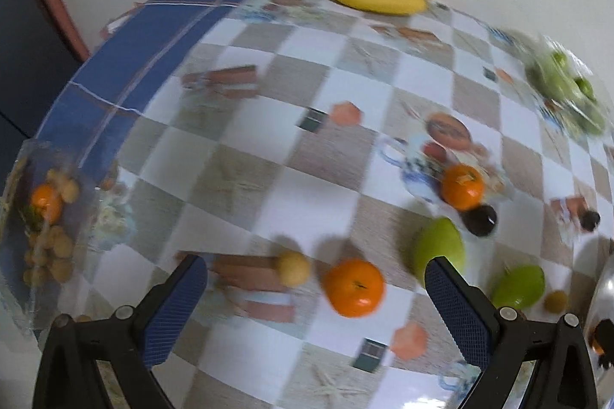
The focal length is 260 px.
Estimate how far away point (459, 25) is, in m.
0.314
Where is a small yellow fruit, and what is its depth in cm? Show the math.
Pixel: (293, 268)
Edges: (278, 274), (310, 262)
Apparent span = sqrt((310 - 278)^2 + (274 - 262)^2) = 34 px
Real span: about 2.3 cm
Depth = focal length * real span / apparent span = 260 * 2.3 / 34 = 17.6 cm
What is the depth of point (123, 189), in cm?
21.1
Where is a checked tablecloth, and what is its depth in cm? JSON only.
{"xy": [267, 118], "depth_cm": 23.8}
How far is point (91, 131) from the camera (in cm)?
24.2
